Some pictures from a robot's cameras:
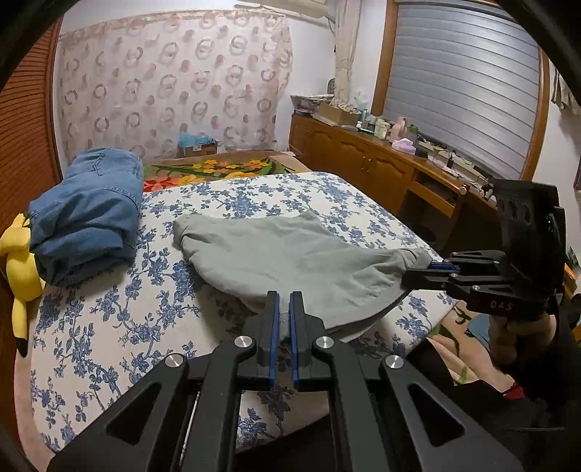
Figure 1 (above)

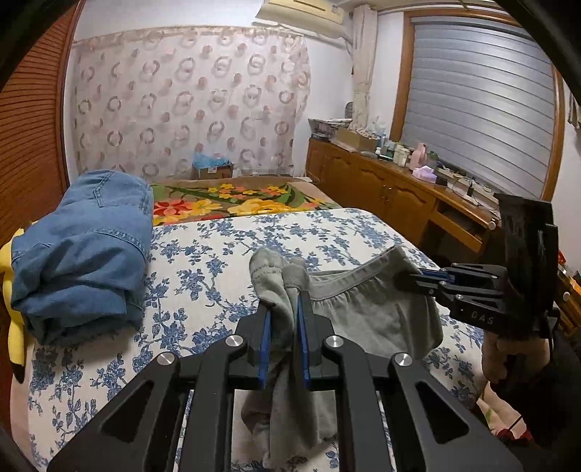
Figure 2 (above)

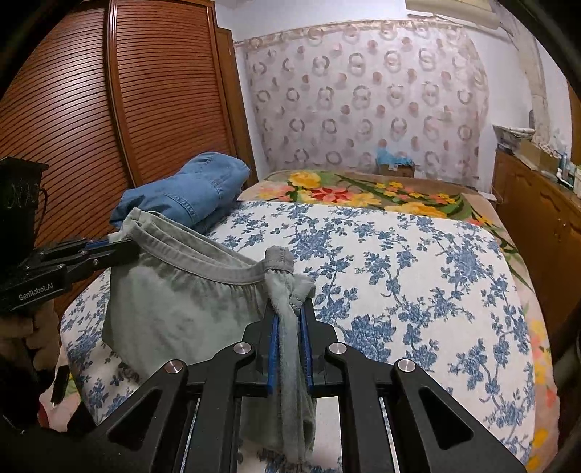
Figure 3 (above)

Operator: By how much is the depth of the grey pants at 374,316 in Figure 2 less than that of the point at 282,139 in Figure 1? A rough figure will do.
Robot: 212 cm
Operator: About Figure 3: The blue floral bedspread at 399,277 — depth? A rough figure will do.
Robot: 25 cm
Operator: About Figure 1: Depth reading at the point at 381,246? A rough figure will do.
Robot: 37 cm
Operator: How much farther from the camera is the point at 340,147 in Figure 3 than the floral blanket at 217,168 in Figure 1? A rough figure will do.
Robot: 66 cm
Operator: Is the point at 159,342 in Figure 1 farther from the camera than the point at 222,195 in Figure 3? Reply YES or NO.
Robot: NO
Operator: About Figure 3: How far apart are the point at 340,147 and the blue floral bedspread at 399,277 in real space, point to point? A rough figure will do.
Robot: 196 cm
